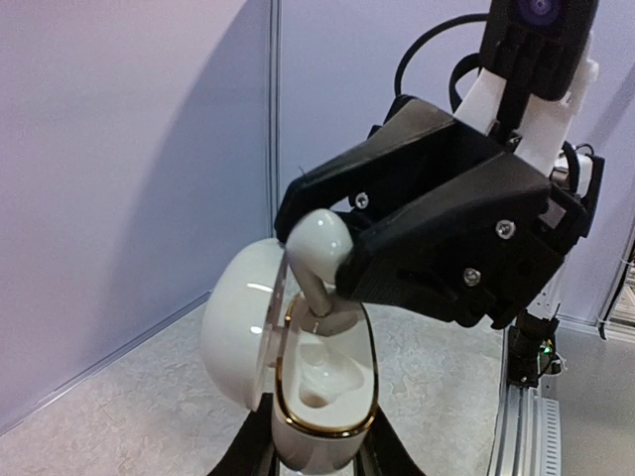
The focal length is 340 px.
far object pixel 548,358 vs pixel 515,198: Pixel 548,358.
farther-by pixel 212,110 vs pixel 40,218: 12.5 inches.
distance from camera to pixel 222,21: 27.5 inches.
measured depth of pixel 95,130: 19.9 inches.
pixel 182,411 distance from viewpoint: 19.4 inches.
